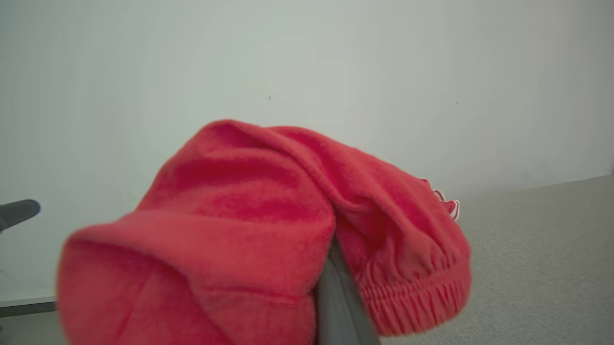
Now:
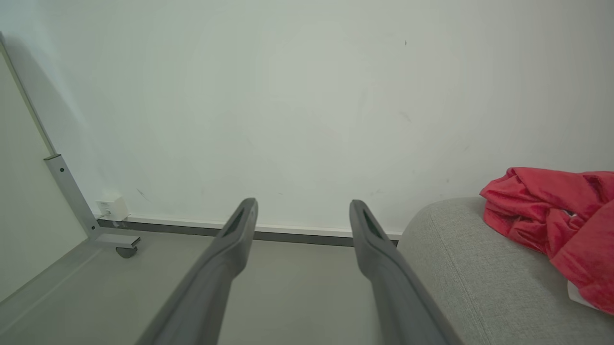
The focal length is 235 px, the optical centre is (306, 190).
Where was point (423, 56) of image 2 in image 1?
[284, 110]
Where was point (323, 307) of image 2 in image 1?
out of view
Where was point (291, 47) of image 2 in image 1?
[163, 104]
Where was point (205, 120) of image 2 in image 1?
[73, 179]
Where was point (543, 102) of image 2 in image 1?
[381, 139]
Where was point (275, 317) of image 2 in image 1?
out of view
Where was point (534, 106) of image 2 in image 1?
[375, 143]
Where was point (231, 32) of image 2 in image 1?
[96, 91]
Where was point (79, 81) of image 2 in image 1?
out of view
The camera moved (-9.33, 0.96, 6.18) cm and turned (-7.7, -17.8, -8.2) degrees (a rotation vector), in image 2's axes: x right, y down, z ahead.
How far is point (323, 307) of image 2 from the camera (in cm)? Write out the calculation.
Match in image 1: out of view, so can't triangulate
Depth ~ 62.0 cm
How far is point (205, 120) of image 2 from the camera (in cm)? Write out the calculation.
Match in image 1: (73, 179)
Lens distortion: too large to triangulate
Depth ~ 68.1 cm
